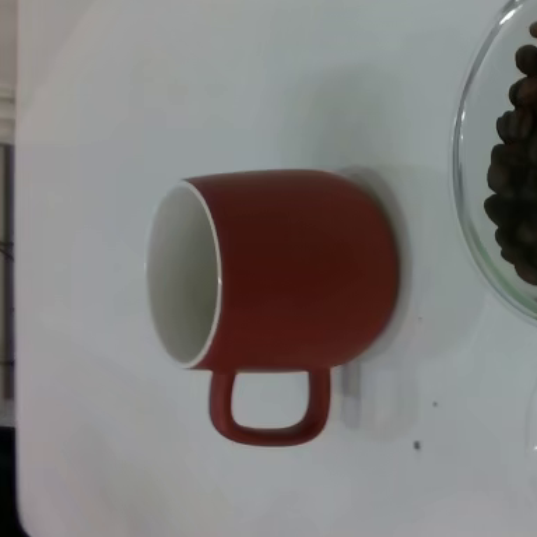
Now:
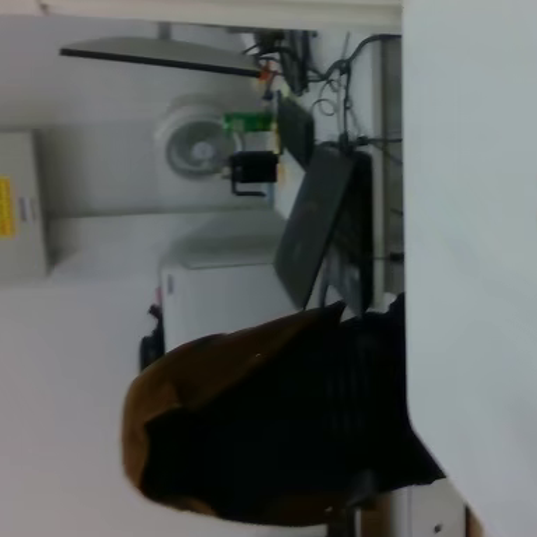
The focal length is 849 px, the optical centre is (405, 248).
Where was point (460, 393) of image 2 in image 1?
[64, 482]
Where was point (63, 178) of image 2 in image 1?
out of view
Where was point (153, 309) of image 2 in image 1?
out of view
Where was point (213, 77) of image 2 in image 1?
out of view
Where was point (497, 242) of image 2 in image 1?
[94, 336]
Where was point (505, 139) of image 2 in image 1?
[100, 245]
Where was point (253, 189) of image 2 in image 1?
out of view
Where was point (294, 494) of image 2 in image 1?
out of view
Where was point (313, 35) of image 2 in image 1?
out of view
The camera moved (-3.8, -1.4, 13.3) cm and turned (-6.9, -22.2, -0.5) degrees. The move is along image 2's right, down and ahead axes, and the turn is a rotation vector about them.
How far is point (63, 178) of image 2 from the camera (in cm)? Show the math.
Same point in image 1: out of view, so can't triangulate
Estimated depth ≈ 314.1 cm
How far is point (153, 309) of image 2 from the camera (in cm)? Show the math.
Same point in image 1: out of view, so can't triangulate
Estimated depth ≈ 331.4 cm
